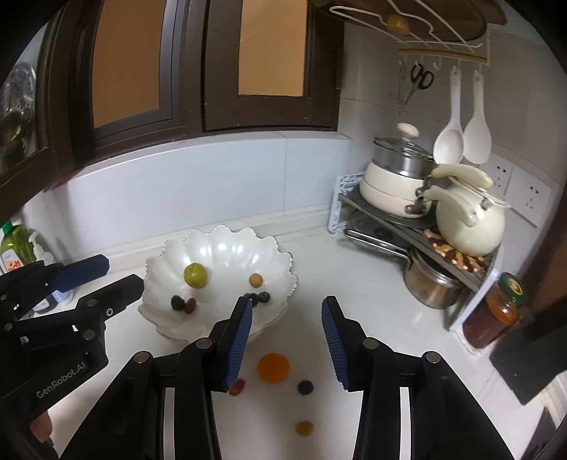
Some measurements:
[request] Where in the image do you see the green round fruit, and how far from the camera (in cm)? If it isn't there, say NOT_FOUND.
[reply] (x=195, y=275), 37.4 cm
[request] Give the depth of the spot at pixel (x=248, y=170) relative to the camera.
[reply] 45.5 cm
[request] Give the pixel coordinates of a small yellow-orange fruit. If it isn't there, say NOT_FOUND.
[reply] (x=304, y=428)
[request] How much larger is the depth of the spot at pixel (x=348, y=78) than that of the single blueberry at (x=305, y=387)? If it isn't there, say NOT_FOUND.
[reply] 17.9 cm
[request] Do you have the dark berry in sight?
[reply] yes
